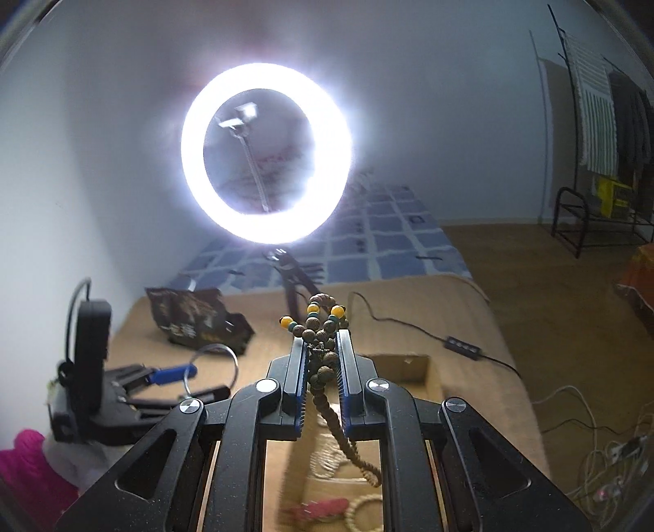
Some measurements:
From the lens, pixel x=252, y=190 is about 13.4 inches away.
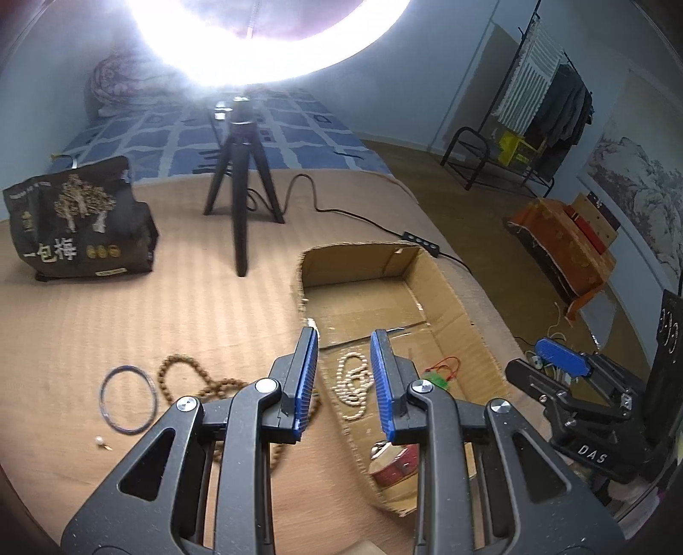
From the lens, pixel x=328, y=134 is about 28.7 inches away.
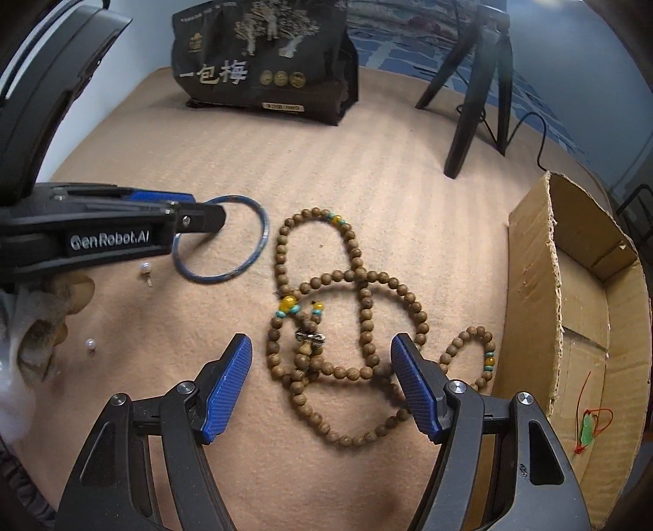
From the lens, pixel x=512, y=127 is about 10.1 inches away.
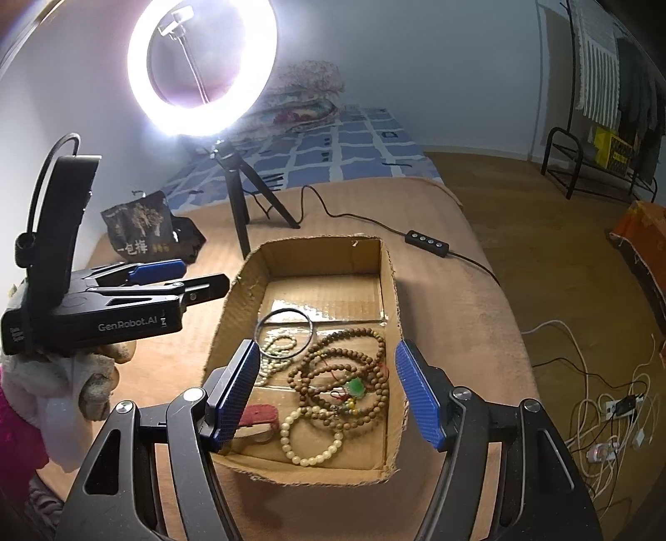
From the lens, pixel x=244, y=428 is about 8.2 inches away.
